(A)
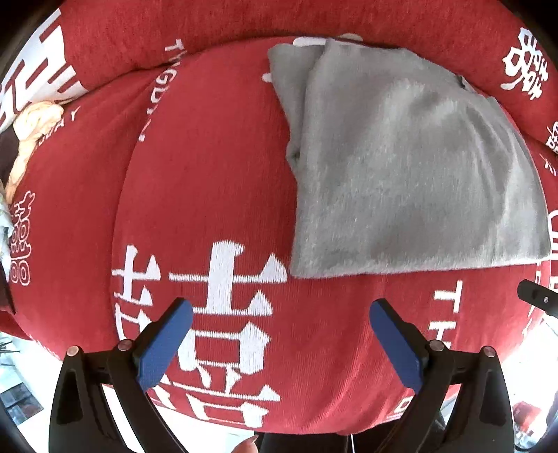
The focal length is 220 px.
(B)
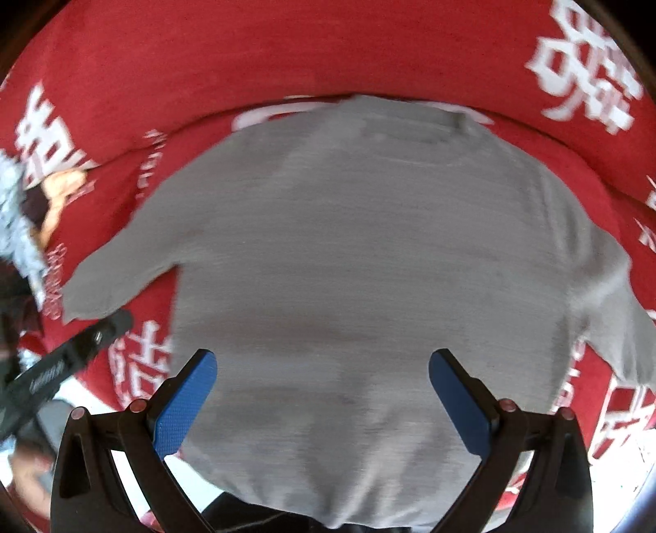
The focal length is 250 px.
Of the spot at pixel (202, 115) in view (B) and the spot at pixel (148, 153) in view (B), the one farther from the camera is the spot at pixel (148, 153) in view (B).
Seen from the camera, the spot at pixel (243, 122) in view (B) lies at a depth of 297 mm.
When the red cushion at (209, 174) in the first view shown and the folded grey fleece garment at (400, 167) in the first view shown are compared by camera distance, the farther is the red cushion.
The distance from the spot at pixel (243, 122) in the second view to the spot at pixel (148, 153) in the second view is 254 mm.
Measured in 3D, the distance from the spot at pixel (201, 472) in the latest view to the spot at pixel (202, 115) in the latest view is 501 mm.
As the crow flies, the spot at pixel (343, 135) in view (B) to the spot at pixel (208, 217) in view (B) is 172 mm.
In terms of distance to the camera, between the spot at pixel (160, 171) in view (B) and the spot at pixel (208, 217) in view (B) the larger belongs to the spot at pixel (160, 171) in view (B).
